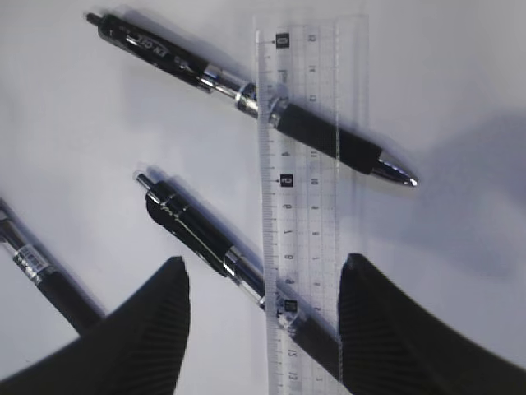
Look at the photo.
* **jaw alignment to the ruler at (300, 55):** 1 inch right, 2 inches up
* **the ruler at (300, 55) ahead of fingertips along the approach axis:** 2 inches
* **gripper advance to level with the black pen at (170, 210):** 2 inches
